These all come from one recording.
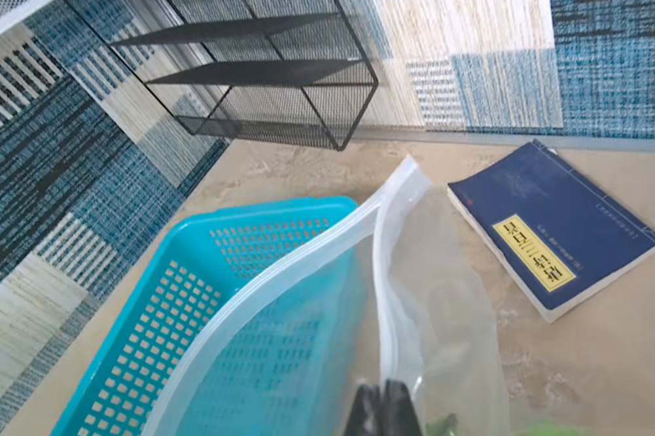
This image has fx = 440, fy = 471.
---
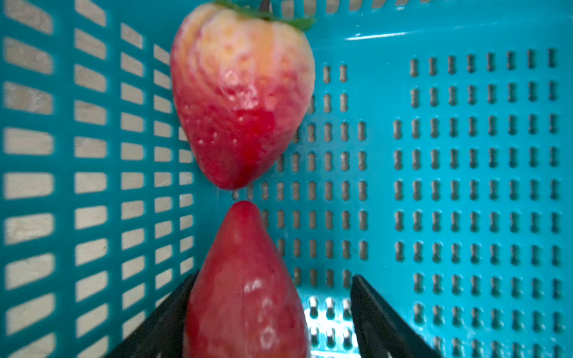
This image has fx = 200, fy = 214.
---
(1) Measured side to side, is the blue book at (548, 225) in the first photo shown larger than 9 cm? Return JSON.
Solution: {"estimate": true}
